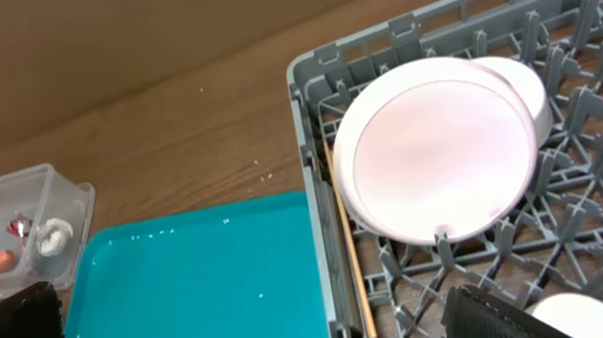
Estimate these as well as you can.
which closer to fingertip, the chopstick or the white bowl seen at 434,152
It would be the white bowl.
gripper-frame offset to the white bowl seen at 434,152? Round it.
The fingertips will meet the white bowl seen at 434,152 after a gripper-frame move of 16 cm right, 8 cm down and 26 cm forward.
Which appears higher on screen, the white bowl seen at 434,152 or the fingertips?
The white bowl seen at 434,152 is higher in the photo.
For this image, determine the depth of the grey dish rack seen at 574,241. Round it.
It's roughly 38 cm from the lens.
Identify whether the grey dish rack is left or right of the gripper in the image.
The grey dish rack? right.
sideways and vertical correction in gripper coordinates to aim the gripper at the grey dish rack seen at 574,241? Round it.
Move the gripper 30 cm right and 16 cm down.
